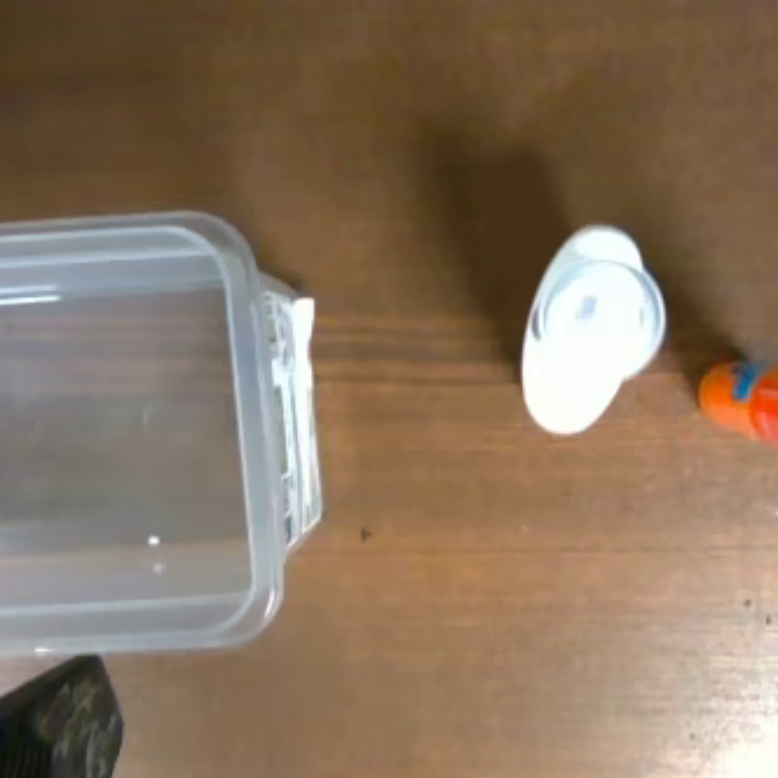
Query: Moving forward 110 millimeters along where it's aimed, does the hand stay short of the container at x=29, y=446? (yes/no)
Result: Yes
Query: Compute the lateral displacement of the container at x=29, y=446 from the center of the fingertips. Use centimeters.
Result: 20.2 centimeters to the left
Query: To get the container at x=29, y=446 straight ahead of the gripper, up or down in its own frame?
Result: Down
